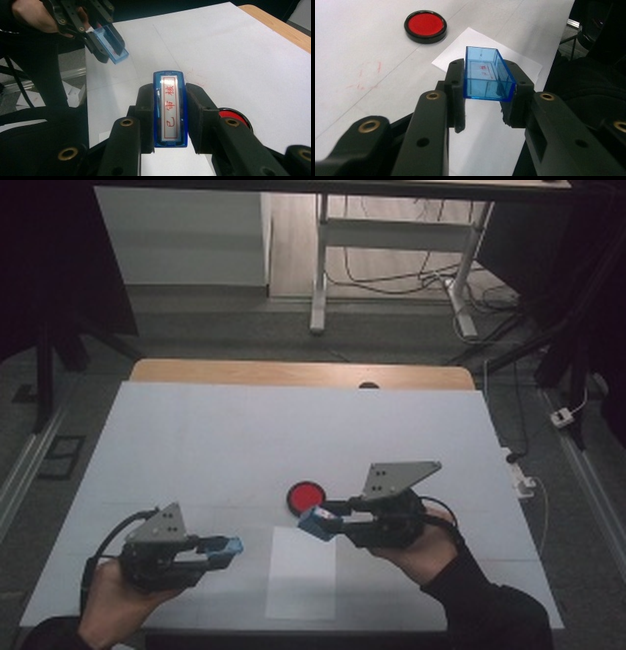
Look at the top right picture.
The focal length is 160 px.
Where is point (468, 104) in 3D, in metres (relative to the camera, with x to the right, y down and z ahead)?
(-0.003, 0.022, 0.212)

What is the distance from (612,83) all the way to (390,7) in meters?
0.411

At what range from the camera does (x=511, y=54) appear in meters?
0.269

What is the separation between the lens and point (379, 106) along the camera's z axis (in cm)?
19.5

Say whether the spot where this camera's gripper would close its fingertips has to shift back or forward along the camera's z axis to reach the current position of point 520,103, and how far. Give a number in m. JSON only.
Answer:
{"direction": "back", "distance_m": 0.021}

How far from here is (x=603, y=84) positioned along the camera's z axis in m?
0.249

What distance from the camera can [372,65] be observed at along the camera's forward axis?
0.735 feet

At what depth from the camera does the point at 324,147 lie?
16.5 cm

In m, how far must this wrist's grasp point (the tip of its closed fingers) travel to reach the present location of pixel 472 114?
0.106

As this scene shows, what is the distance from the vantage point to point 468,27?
0.950ft

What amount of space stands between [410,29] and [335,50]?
0.364 feet

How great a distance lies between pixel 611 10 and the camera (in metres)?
0.360

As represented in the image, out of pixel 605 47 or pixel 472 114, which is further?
pixel 605 47

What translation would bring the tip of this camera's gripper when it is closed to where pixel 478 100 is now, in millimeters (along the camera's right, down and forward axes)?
(6, 22, 109)

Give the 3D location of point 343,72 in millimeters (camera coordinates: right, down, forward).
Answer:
(-171, -20, 212)

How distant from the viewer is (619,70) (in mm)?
302

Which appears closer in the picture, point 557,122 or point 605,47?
point 557,122

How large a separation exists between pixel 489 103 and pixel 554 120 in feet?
0.509

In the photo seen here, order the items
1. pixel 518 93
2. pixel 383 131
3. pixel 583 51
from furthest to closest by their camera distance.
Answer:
pixel 583 51
pixel 518 93
pixel 383 131

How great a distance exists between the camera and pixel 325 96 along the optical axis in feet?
0.634

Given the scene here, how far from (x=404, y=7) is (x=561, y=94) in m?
0.315

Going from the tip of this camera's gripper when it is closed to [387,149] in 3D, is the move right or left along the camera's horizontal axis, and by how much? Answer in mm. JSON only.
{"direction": "left", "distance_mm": 36}

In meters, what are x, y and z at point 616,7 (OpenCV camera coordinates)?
(0.320, -0.176, 0.348)

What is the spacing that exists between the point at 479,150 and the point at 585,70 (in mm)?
255

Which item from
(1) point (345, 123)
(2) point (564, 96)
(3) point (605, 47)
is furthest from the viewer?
(3) point (605, 47)

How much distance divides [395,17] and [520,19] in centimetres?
23.9
